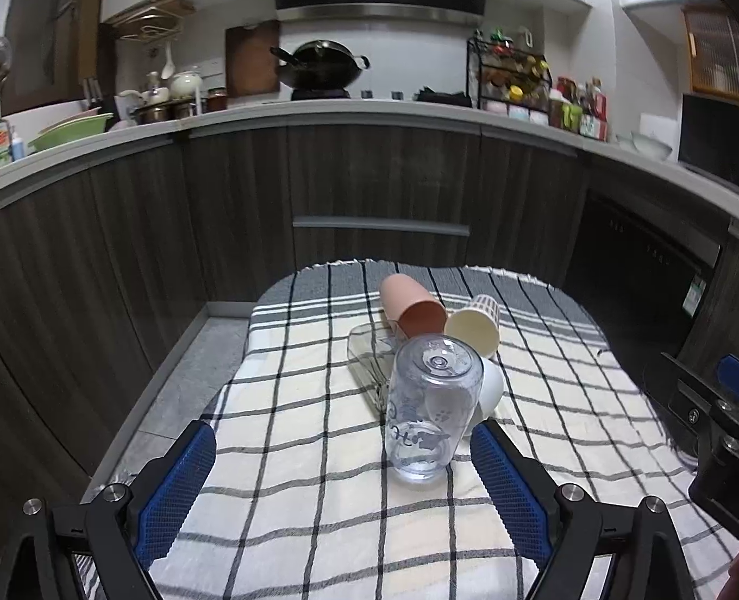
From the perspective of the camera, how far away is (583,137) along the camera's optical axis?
910mm

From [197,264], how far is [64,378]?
72.2 centimetres

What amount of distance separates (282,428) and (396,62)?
61.08 inches

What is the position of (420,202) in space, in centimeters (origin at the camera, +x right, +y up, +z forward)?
(16.7, 31.6, 103.7)

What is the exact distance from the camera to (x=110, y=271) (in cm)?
66.3

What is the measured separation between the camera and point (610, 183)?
78.6 centimetres

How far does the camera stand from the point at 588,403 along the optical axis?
1.155 ft

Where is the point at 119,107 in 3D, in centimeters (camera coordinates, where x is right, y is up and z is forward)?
(-107.3, 90.4, 98.7)

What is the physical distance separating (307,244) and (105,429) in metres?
0.865

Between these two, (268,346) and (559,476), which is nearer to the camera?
(559,476)

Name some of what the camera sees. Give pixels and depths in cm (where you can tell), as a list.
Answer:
- white cup (490,390): 30.0 cm
- clear glass (368,343)
- grey floor strip (183,381): 98.5 cm
- cream checked cup (474,323): 40.6 cm
- checked cloth (324,506): 23.9 cm
- pink cup (412,308): 43.1 cm

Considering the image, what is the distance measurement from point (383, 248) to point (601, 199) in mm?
766

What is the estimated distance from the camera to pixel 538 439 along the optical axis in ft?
1.017

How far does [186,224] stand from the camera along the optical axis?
103.8 cm

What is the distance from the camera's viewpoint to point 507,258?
1.117m

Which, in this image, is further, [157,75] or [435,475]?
[157,75]

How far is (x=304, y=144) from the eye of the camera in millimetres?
946

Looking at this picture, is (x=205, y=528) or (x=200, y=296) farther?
(x=200, y=296)
